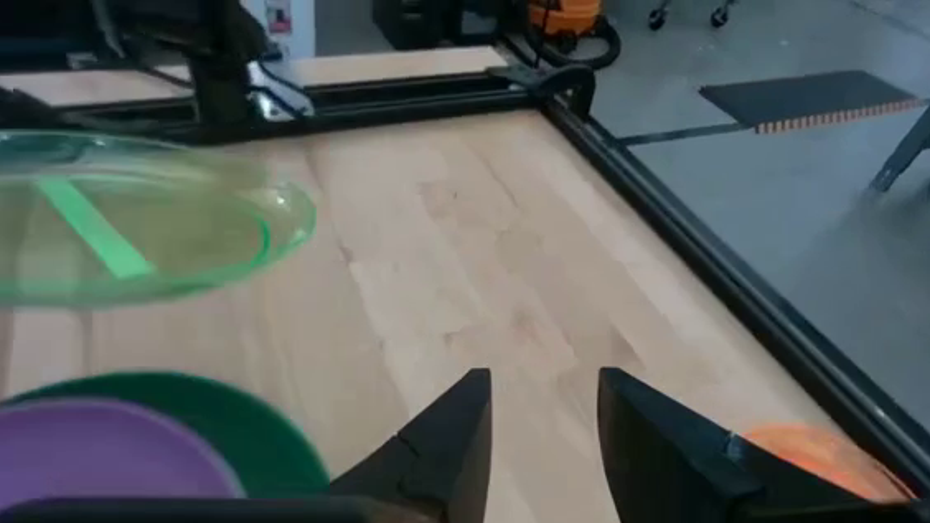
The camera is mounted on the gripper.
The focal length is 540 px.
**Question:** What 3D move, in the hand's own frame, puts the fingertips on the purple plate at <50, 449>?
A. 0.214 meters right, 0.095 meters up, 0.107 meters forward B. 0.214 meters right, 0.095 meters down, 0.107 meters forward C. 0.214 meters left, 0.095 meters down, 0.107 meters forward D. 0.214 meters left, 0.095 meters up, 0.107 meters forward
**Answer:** C

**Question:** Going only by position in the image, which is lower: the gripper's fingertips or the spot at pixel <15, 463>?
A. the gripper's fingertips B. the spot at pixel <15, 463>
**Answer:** B

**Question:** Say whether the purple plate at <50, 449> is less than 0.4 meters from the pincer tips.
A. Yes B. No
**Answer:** A

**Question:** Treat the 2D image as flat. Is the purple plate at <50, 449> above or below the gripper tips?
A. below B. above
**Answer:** A

